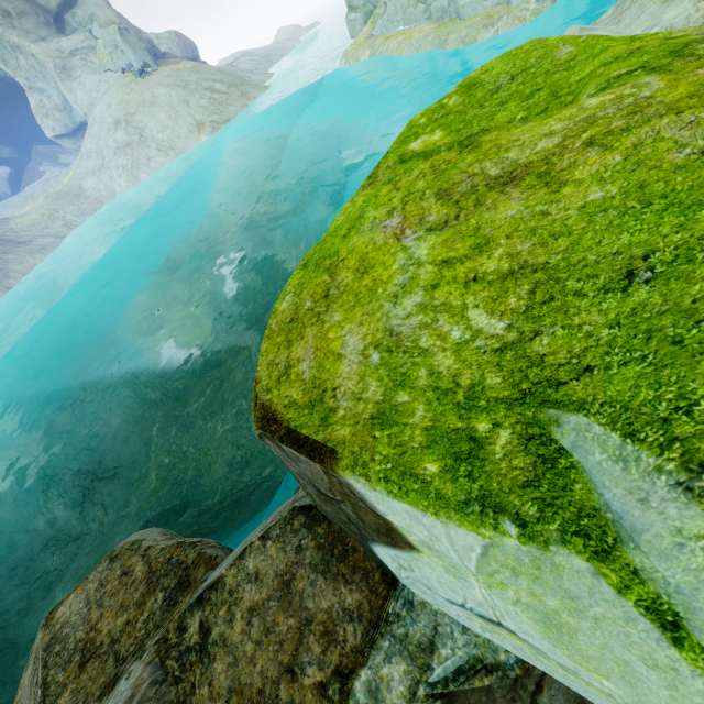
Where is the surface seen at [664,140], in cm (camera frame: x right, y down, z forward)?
(108, -73, 121)

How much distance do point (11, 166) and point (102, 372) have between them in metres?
48.9

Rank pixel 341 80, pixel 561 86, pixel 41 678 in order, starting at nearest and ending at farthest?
1. pixel 561 86
2. pixel 41 678
3. pixel 341 80

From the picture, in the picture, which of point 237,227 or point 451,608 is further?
point 237,227

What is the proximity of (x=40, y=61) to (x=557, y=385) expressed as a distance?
58.7m

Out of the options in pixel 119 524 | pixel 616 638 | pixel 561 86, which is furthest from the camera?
pixel 119 524

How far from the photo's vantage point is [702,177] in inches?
42.3

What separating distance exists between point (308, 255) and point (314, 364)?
2.57 feet

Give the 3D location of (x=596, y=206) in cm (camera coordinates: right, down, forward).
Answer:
(86, -51, 124)

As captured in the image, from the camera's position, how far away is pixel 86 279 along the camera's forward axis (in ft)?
81.6

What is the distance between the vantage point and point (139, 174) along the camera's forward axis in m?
33.1

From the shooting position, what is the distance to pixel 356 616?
6.88 ft

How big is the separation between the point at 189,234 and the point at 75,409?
1511cm

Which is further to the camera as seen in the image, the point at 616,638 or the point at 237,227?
the point at 237,227

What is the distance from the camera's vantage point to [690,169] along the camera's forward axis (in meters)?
1.11

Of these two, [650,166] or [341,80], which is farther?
[341,80]

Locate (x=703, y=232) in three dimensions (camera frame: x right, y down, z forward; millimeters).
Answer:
(999, -339, 1001)

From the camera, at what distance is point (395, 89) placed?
18.4m

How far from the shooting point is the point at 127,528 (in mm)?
14281

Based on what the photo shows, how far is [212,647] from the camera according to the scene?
8.05 ft

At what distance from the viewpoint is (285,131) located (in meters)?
33.0

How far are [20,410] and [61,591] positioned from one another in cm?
1032

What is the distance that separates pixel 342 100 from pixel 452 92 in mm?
23827
